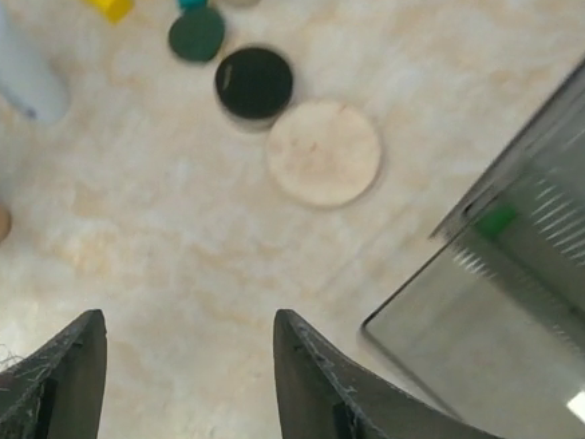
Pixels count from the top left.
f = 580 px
* **the surface at column 328, row 332 camera depth (millimetres):** 425
* **range to the surface at column 253, row 316 (millimetres):** 428
* **the surface at column 265, row 185 depth (from camera) (millimetres):** 456
* **depth at the surface at column 26, row 79 (millimetres):** 411
* **the surface at column 36, row 217 depth (millimetres):** 448
* **distance the surface at column 26, row 79 to the surface at column 253, row 316 (millimetres):** 245
* **depth at the surface at column 188, row 354 (millimetres):** 419
